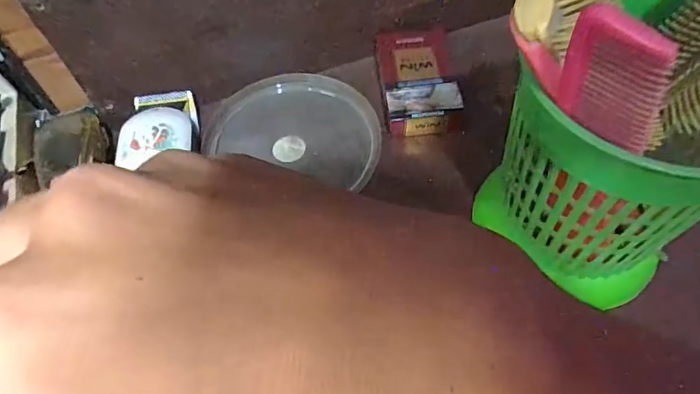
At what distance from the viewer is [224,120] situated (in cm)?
39.4

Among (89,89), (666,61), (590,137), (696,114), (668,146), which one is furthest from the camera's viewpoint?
(89,89)

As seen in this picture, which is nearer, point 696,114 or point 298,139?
point 696,114

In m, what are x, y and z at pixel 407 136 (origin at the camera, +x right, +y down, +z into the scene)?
(0.045, -0.047, 0.383)

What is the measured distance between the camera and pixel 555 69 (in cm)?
19.1

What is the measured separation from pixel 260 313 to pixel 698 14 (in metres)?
0.229

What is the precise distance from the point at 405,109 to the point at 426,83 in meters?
0.031

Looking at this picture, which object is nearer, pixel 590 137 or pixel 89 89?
pixel 590 137

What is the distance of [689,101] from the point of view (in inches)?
9.11

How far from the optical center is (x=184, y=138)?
1.142 feet

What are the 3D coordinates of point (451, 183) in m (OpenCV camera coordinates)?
(0.074, -0.010, 0.359)

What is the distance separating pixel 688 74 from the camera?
0.225m

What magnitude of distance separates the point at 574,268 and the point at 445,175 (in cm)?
11.5

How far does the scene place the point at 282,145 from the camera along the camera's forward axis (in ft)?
1.266

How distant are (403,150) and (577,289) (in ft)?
0.509

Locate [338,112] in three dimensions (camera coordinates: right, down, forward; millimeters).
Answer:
(-9, -65, 380)

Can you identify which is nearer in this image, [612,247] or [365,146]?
[612,247]

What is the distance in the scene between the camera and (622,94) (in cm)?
17.1

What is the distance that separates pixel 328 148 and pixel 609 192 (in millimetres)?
216

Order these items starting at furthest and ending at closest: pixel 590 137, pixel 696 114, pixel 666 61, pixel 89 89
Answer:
pixel 89 89, pixel 696 114, pixel 590 137, pixel 666 61

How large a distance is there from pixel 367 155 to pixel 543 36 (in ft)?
0.662

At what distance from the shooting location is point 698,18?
211 millimetres

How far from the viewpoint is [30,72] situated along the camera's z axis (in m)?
0.354
